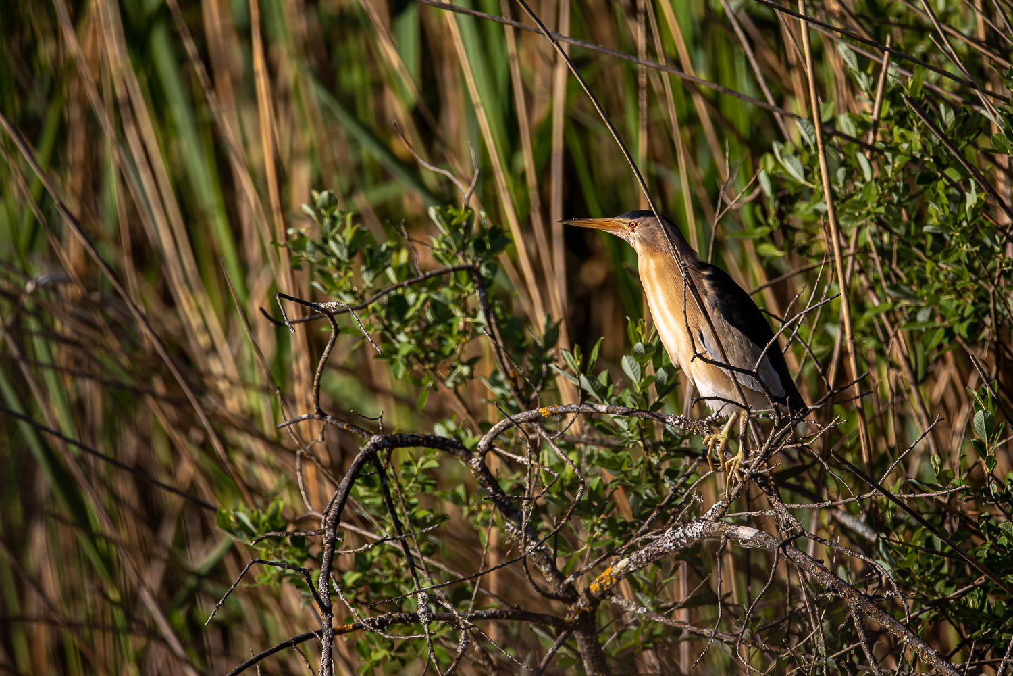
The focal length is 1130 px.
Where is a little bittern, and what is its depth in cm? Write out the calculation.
Pixel: (696, 330)
Edge pixels: (629, 212), (793, 414)
Size in pixels = sqrt((793 - 629)^2 + (414 - 212)^2) = 260 px
True size: about 23.0 cm
Depth = focal length * true size / size in pixels = 1130 * 23.0 / 260 = 100.0 cm
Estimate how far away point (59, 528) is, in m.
1.33
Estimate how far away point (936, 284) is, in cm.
85.0
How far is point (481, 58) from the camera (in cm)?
103.4
